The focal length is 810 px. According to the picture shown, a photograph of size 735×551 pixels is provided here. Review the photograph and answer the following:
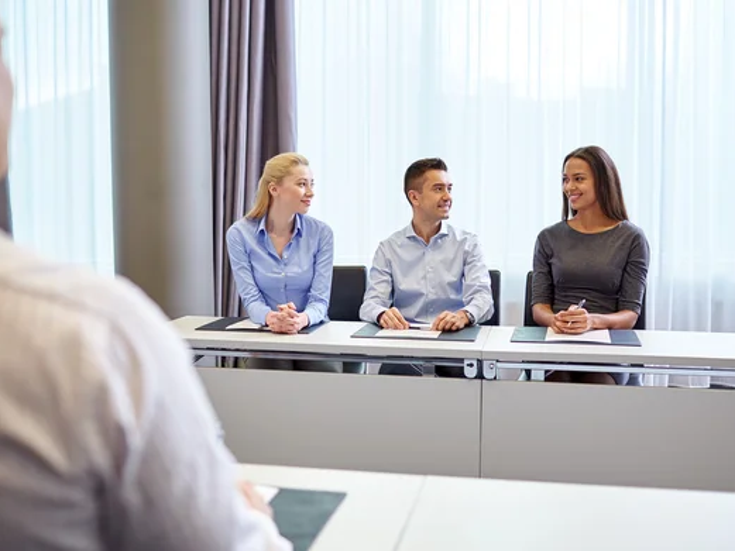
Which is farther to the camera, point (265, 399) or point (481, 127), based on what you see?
point (481, 127)

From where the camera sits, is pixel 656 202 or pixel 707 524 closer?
pixel 707 524

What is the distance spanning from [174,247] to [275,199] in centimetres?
87

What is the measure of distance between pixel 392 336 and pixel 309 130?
79.3 inches

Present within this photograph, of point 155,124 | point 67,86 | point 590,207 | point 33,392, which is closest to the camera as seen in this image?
point 33,392

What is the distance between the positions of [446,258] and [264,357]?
3.20 feet

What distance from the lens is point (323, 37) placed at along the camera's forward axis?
4.33 meters

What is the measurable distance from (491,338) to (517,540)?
64.5 inches

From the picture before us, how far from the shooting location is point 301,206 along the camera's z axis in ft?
10.6

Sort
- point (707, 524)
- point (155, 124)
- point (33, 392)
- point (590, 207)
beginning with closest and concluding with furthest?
point (33, 392), point (707, 524), point (590, 207), point (155, 124)

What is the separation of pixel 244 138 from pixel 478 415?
2.38 meters

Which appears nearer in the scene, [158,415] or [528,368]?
[158,415]

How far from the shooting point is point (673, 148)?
3.99 m

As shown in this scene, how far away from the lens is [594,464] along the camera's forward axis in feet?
7.90

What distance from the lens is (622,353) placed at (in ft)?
7.91

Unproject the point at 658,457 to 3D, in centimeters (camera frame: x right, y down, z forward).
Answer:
(86, 54, 238)

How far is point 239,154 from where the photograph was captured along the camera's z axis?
4296 mm

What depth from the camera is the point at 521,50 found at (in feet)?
13.4

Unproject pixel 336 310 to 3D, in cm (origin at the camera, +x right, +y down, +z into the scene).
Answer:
(-13, 15, 343)

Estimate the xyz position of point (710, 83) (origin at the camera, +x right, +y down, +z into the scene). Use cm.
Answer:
(169, -94, 394)

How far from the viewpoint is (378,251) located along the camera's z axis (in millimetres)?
3365

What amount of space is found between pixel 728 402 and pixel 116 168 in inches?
116

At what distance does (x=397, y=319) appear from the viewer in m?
2.90
